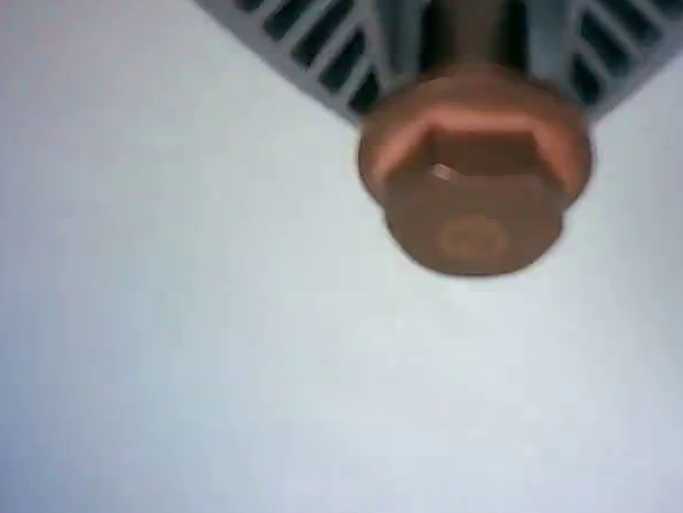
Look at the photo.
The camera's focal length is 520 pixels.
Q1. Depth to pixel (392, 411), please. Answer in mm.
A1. Around 250 mm.

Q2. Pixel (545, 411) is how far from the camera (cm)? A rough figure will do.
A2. Its depth is about 24 cm.

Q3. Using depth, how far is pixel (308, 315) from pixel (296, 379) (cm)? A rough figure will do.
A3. 4 cm or so.

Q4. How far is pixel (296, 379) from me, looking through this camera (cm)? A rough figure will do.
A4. Approximately 25 cm.

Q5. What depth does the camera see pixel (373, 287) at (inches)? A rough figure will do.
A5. Approximately 9 in.

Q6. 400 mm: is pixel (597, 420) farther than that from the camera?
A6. nope

